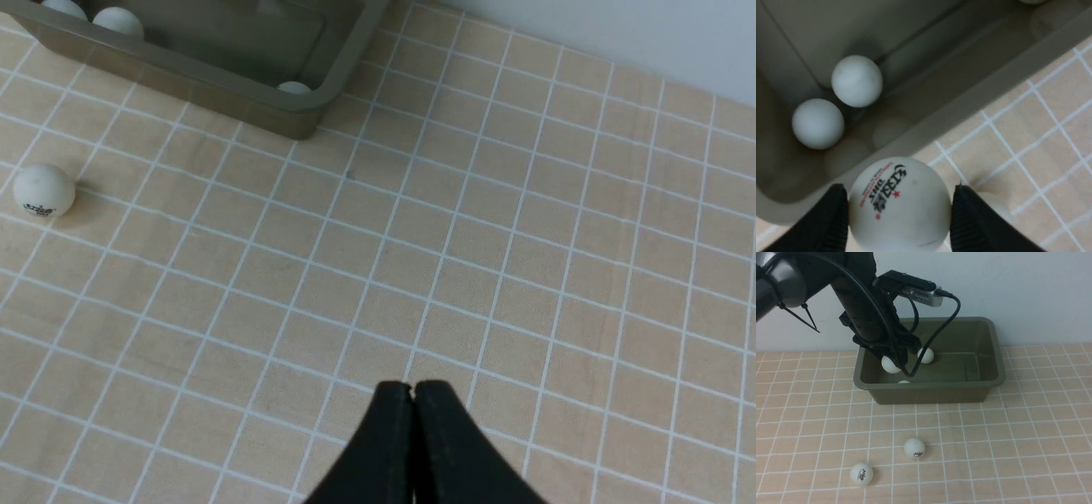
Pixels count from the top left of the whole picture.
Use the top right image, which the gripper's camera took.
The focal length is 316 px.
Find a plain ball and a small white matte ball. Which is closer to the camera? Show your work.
Plain ball: at (817, 123), depth ≈ 23.9 cm
Small white matte ball: at (899, 207), depth ≈ 10.2 cm
Depths: 10.2 < 23.9
Closer: small white matte ball
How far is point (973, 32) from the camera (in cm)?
26.8
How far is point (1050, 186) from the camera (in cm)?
28.2
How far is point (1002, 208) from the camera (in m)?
0.251
